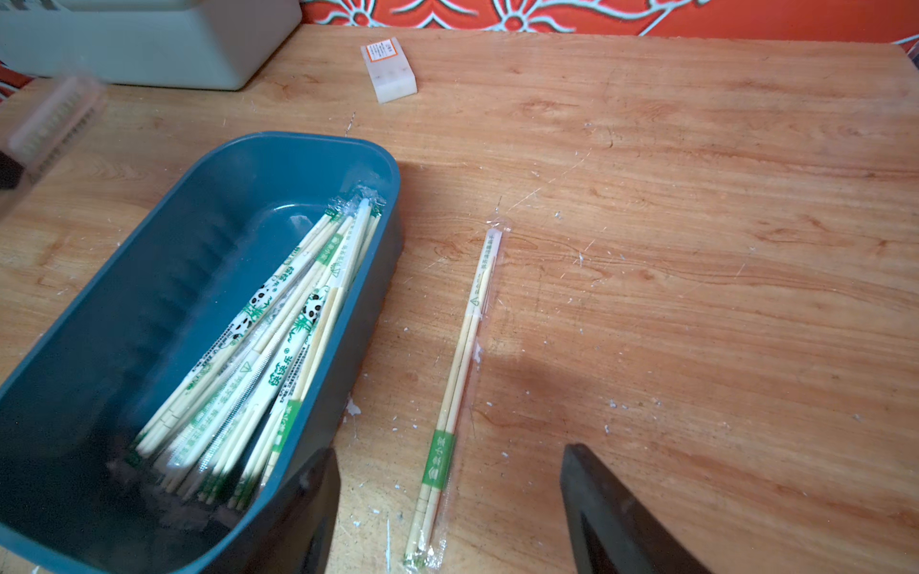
What planar move lines the claw up with the small white block, no forward motion? left 8.4 centimeters, then up 14.1 centimeters
How far does the arm still need to advance before the fingertips are even with the small white block? about 40.2 centimeters
